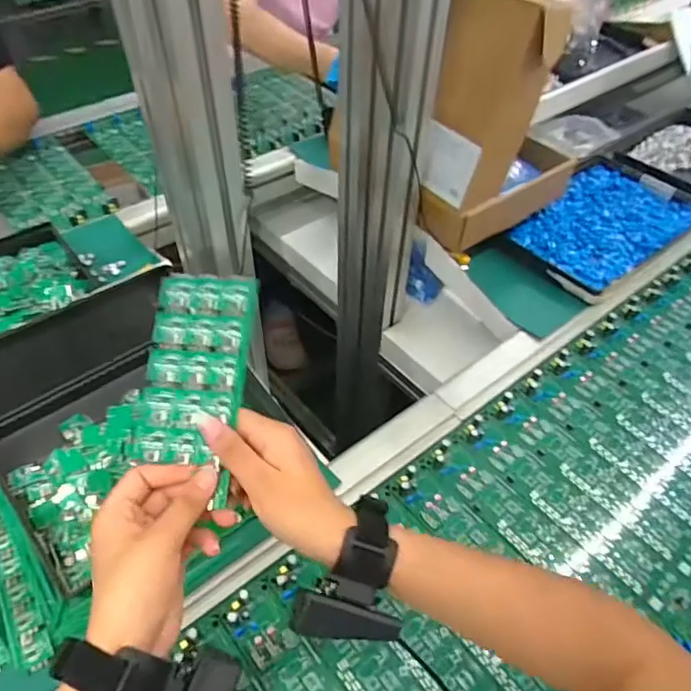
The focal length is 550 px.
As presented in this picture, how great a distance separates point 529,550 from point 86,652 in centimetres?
37.1

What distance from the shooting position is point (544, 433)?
1.882 feet

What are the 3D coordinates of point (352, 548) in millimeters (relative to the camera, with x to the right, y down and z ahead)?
(4, 126, 329)

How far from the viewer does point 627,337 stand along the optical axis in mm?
666

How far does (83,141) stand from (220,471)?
2.791 feet

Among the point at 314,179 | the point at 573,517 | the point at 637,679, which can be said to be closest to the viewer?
the point at 637,679

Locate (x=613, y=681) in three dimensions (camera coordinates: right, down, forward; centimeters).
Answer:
(15.1, 19.0, 29.6)

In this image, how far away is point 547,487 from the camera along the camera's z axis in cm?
53.0

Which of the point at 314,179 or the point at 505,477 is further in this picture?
the point at 314,179

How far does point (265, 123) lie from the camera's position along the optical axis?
1.02m

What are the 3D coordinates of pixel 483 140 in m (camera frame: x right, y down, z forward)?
(0.152, -0.222, 0.631)

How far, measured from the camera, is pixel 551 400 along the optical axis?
0.60m

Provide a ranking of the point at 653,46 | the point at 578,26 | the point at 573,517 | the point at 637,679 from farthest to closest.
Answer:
the point at 653,46 > the point at 578,26 > the point at 573,517 > the point at 637,679

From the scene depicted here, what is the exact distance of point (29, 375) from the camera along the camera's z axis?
59.2 cm

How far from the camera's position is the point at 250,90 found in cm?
113.5

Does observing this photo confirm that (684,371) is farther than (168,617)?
Yes

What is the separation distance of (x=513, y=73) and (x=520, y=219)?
21.6 centimetres

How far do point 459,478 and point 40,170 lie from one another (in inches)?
31.67

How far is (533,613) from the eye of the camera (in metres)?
0.33

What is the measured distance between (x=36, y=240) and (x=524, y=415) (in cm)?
64.4

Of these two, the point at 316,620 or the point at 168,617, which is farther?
the point at 316,620

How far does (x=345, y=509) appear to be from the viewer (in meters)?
0.35

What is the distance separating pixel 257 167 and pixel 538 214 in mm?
449
